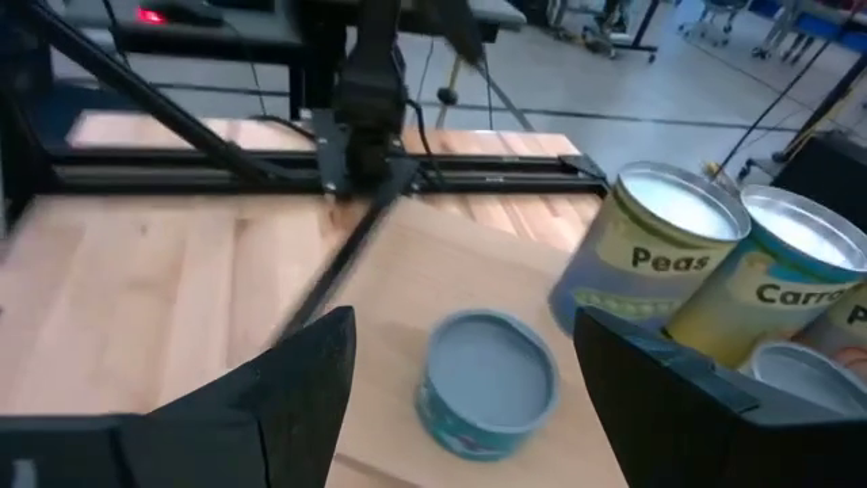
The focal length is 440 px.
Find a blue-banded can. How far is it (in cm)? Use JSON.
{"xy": [669, 225], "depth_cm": 20.6}
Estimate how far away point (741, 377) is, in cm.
6.9
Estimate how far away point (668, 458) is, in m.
0.072
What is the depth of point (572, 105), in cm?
326.8
